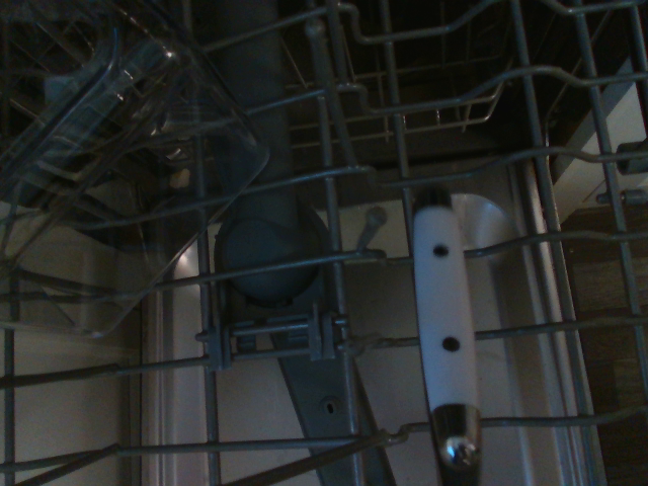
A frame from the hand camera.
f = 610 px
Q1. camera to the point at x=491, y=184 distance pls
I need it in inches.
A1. 24.5 inches

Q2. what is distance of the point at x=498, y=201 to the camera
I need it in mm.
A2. 617 millimetres

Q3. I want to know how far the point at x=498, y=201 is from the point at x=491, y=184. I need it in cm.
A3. 1.9 centimetres

